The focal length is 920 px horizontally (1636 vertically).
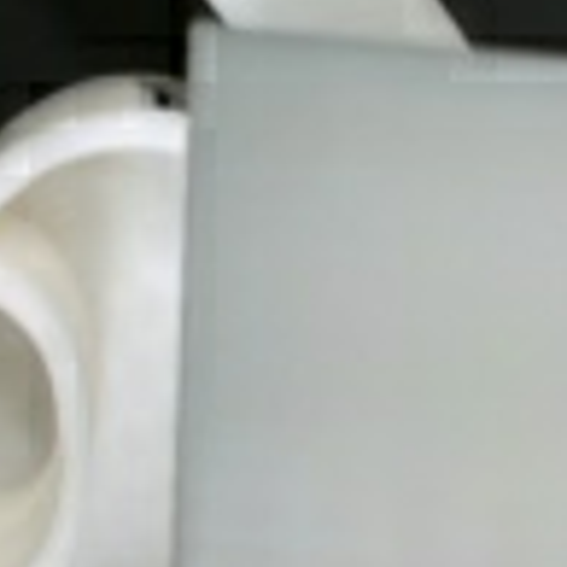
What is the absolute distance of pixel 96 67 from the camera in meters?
0.156

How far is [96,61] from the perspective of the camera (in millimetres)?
156

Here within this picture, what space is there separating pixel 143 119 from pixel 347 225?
41mm

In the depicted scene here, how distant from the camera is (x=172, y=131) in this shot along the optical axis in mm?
133

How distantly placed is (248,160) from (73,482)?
0.180 feet

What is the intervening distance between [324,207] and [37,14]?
7.0 cm

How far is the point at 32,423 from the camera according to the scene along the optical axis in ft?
0.511

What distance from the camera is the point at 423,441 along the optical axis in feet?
0.337

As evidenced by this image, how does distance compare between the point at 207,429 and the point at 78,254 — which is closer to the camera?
the point at 207,429

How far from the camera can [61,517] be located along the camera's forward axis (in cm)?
14.4

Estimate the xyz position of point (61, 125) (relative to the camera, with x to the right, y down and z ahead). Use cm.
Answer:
(-3.1, -1.3, 13.1)

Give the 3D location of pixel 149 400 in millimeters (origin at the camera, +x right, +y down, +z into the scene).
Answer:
(-23, 11, 158)

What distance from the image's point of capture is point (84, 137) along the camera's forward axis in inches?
5.15

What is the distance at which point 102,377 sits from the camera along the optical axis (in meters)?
0.156

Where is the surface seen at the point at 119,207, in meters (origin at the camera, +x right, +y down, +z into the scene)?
(-0.027, -0.007, 0.152)

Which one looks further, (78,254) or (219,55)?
(78,254)

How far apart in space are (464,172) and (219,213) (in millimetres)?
28

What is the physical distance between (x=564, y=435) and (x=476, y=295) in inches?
0.52

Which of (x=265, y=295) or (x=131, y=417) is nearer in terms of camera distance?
(x=265, y=295)

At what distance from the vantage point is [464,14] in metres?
0.164

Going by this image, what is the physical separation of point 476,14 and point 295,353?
76 mm
